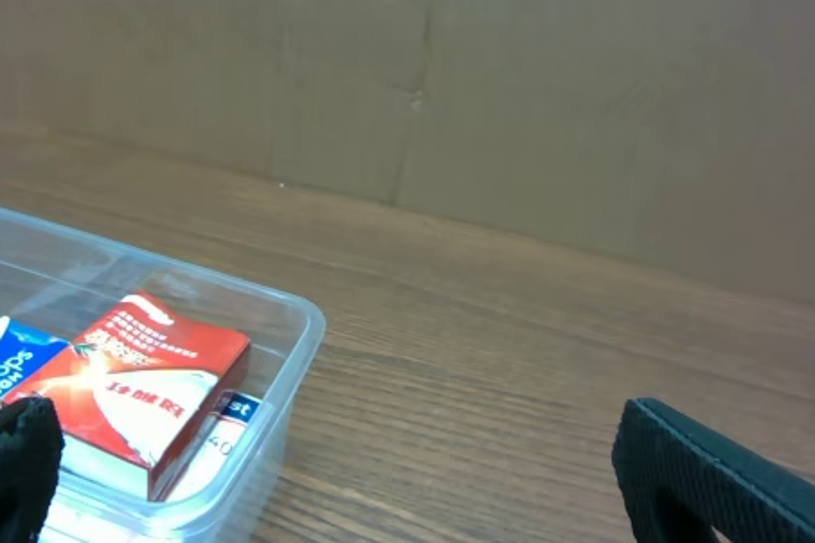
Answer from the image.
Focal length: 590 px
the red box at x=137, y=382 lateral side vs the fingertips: left
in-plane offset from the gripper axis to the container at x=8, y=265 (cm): left 18.8, down 9.4
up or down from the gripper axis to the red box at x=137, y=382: down
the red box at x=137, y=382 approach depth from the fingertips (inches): 5.0
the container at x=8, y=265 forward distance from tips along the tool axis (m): 0.222
